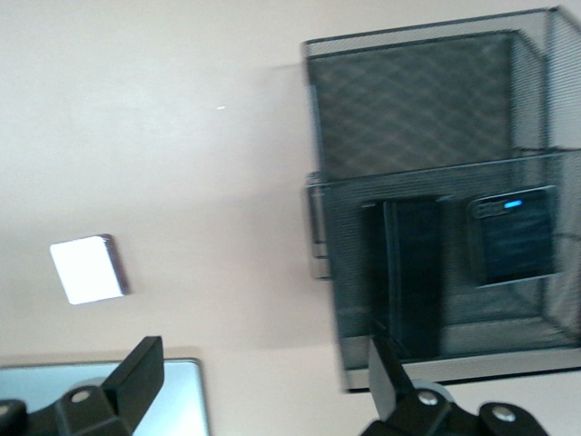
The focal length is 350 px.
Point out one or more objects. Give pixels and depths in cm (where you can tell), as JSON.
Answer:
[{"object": "squarish black folded phone", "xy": [513, 236], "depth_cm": 31.4}, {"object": "long slim black slab", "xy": [413, 273], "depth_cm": 33.4}, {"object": "mesh basket", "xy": [408, 109]}]

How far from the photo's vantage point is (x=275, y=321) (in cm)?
47.8

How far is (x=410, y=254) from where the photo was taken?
1.076 ft

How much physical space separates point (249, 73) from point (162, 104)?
11.4 cm

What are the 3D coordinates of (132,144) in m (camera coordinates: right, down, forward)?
(-0.201, -0.093, 0.438)

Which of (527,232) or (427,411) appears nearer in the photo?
(427,411)

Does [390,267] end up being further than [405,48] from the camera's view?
No

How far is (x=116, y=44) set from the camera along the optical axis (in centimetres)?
41.6

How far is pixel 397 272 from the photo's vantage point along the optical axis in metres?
0.34

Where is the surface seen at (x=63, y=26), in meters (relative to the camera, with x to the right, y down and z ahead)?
(-0.273, -0.229, 0.414)

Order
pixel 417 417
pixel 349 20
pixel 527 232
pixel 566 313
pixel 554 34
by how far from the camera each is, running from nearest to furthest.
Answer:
pixel 417 417, pixel 527 232, pixel 554 34, pixel 566 313, pixel 349 20

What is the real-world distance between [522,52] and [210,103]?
0.36m

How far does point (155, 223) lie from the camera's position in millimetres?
457

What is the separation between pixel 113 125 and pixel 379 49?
335 mm

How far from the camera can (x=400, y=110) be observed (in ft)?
1.37

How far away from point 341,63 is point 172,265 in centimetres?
33.2

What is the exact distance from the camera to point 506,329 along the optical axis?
0.38 m

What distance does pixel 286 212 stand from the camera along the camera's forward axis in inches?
17.68
